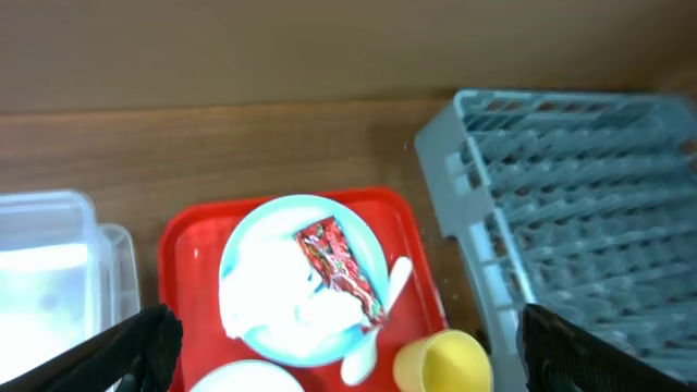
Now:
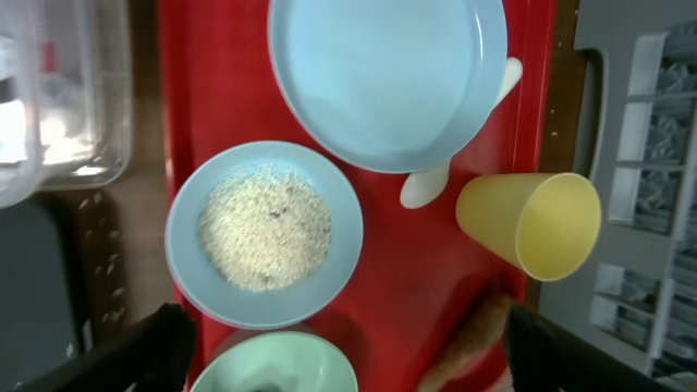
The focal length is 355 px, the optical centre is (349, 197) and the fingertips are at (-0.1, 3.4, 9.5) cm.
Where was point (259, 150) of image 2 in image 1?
[225, 373]
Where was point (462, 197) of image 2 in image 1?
[395, 364]
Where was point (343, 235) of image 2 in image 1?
out of view
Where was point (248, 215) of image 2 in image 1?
out of view
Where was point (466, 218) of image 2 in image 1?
[399, 381]
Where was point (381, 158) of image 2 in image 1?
[319, 352]
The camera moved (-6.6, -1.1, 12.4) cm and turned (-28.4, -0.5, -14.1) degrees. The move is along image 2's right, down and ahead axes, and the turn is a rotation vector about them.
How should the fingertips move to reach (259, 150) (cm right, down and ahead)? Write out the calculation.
In image 1: (225, 373)
Lens distortion: small
Corrected for the turn = (225, 373) rotated by (28.4, 0.5, 14.1) degrees = (224, 155)
Shift in x = 224 - 259 = -35 px
Pixels from centre = 224 - 349 = -125 px
Depth = (focal length * move right - pixels from centre * move ahead) / shift = (355 * (-6.6) - (-125) * 12.4) / (-35) = (-2343 - (-1550)) / (-35) = -793 / (-35) = 22.7 cm
Right of the camera = (x - centre x) * depth / focal length = (259 - 349) * 22.7 / 355 = -5.8 cm
Down from the camera = (y - centre y) * depth / focal length = (150 - 197) * 22.7 / 355 = -3.0 cm
Offset = (right, down, depth) - fingertips = (-5.8, -3.0, 22.7) - (-0.1, 3.4, 9.5) = (-5.7, -6.4, 13.2) cm
Between the fingers? no
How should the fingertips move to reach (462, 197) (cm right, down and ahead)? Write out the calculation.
In image 1: (395, 364)
Lens distortion: small
Corrected for the turn = (395, 364) rotated by (28.4, 0.5, 14.1) degrees = (376, 185)
Shift in x = 376 - 462 = -86 px
Pixels from centre = 376 - 349 = 27 px
Depth = (focal length * move right - pixels from centre * move ahead) / shift = (355 * (-6.6) - 27 * 12.4) / (-86) = (-2343 - 334.8) / (-86) = -2677.8 / (-86) = 31.1 cm
Right of the camera = (x - centre x) * depth / focal length = (462 - 349) * 31.1 / 355 = 9.9 cm
Down from the camera = (y - centre y) * depth / focal length = (197 - 197) * 31.1 / 355 = 0.0 cm
Offset = (right, down, depth) - fingertips = (9.9, 0.0, 31.1) - (-0.1, 3.4, 9.5) = (10.0, -3.4, 21.6) cm
Between the fingers? no
